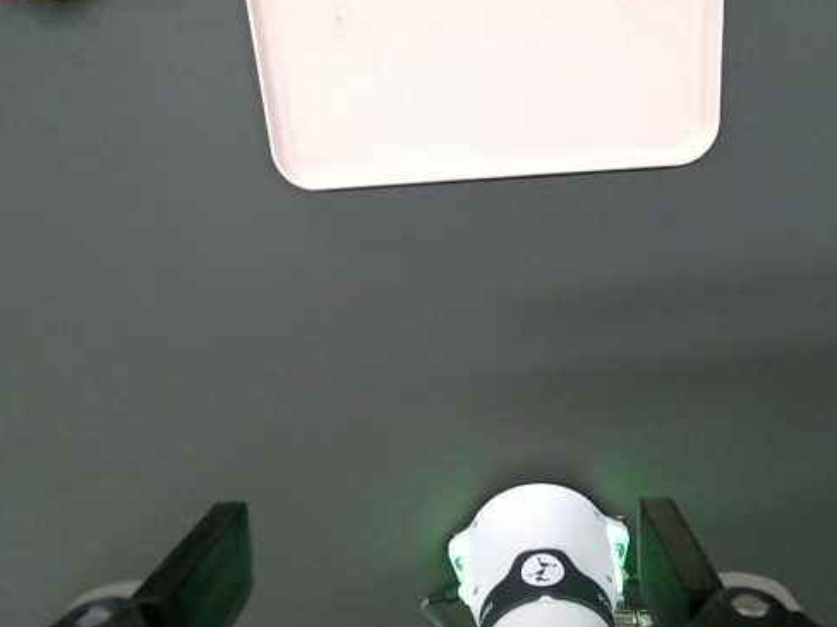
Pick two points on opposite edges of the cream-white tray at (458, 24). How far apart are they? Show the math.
True span ~ 36.6 cm
Opposite edges: (252, 29), (721, 29)
Span in the image = 721 - 252 = 469 px
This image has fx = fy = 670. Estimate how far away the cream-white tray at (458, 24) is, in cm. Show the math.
Distance = focal length * true span / span in the image = 670 * 36.6 / 469 = 52.3 cm
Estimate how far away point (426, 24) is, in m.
0.52
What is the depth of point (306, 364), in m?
0.61
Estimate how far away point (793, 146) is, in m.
0.55
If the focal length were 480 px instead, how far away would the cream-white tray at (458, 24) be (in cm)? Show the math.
Distance = focal length * true span / span in the image = 480 * 36.6 / 469 = 37.5 cm
